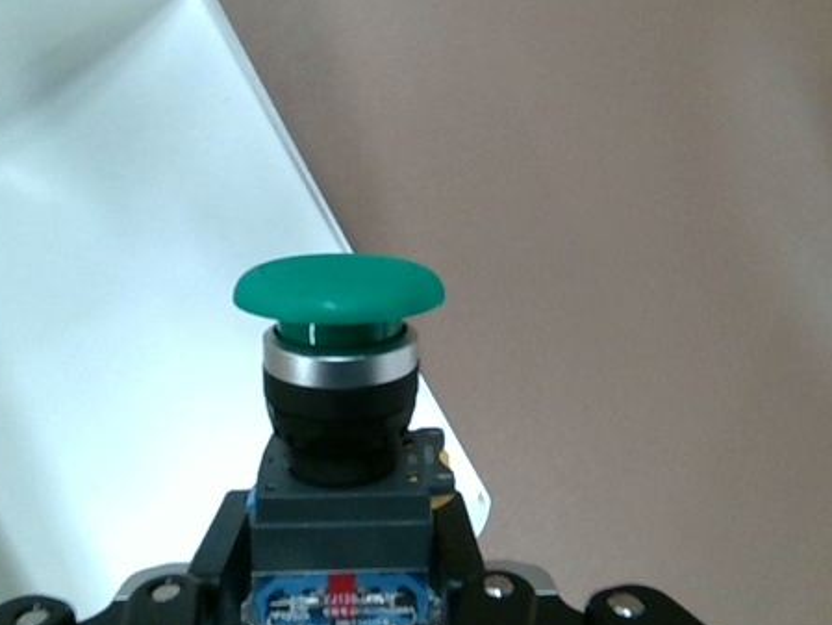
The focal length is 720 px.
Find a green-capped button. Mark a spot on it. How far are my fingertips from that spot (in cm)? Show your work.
Where the fingertips would meet: pixel (344, 527), depth ≈ 16.4 cm
Green-capped button: pixel (352, 301), depth ≈ 12.5 cm
Forward = object depth − fingertip depth = 12.5 − 16.4 = -3.9 cm
Right of the fingertips ≈ 0.4 cm
Down from the fingertips ≈ -5.4 cm
Total distance = √(forward² + right² + down²) = √((-3.9)² + 0.4² + (-5.4)²) = 6.7 cm
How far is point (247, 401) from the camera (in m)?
0.29
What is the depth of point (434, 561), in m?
0.13
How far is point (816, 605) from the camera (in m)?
0.37
